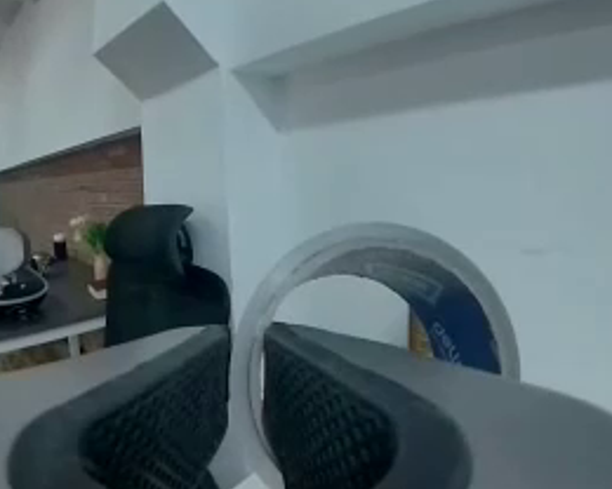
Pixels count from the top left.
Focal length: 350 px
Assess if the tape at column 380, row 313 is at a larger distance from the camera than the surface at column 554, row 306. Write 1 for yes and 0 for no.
1
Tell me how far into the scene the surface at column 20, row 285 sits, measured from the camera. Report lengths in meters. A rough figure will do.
around 1.07 meters
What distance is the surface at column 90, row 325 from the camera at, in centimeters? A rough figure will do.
around 114 centimeters
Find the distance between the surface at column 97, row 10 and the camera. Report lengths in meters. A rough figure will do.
around 0.76 meters
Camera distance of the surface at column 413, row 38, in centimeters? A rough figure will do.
around 64 centimeters
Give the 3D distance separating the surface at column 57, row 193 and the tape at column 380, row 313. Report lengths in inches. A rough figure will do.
around 87 inches
